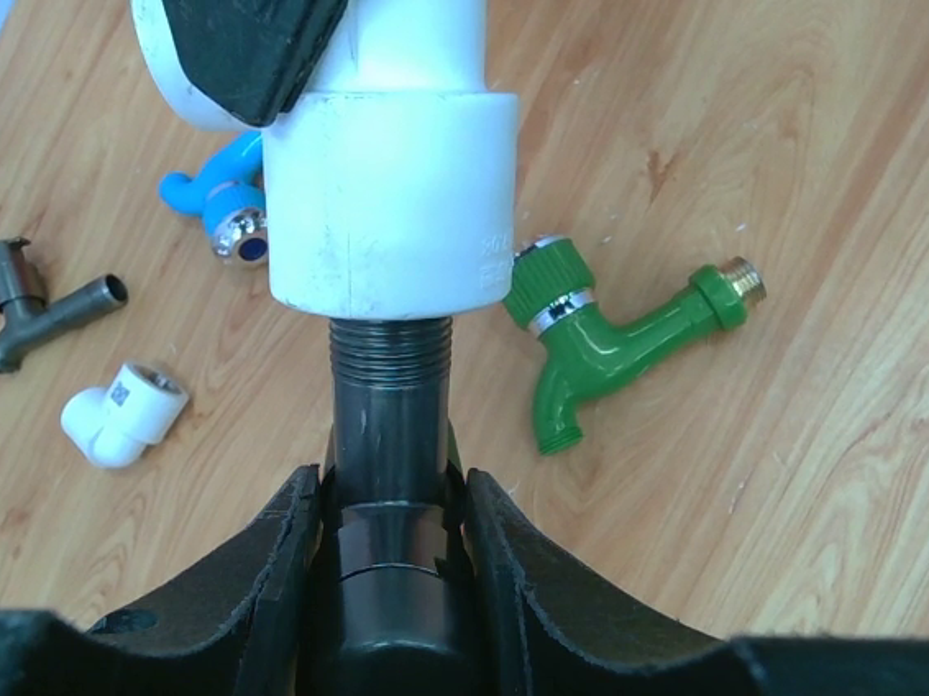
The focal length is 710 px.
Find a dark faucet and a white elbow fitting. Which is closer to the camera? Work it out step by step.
Dark faucet: at (38, 320), depth: about 42.2 cm
White elbow fitting: at (115, 419), depth: about 36.0 cm
Depths: 36.0 < 42.2
Answer: white elbow fitting
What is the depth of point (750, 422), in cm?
27.7
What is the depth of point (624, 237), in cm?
31.1
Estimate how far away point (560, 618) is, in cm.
7.3
